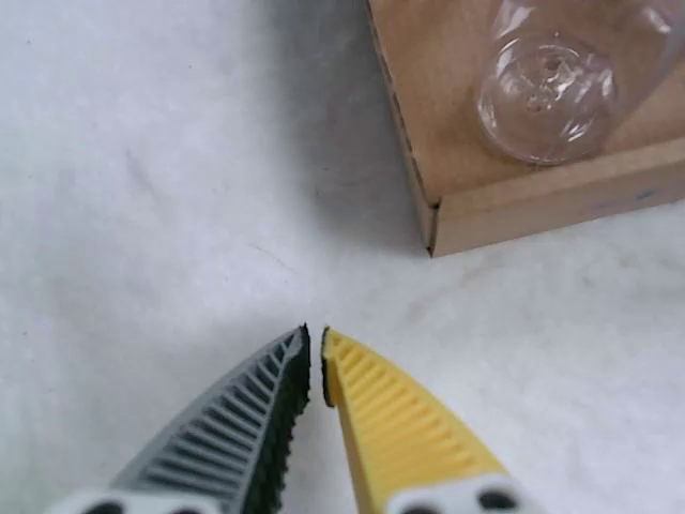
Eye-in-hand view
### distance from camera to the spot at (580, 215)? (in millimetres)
154 millimetres

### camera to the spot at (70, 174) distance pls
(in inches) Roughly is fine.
8 inches

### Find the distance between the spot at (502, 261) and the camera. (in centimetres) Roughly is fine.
16 centimetres

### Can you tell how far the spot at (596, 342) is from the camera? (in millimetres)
152 millimetres

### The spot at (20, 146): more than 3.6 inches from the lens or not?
yes

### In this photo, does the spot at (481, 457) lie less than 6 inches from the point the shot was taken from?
yes

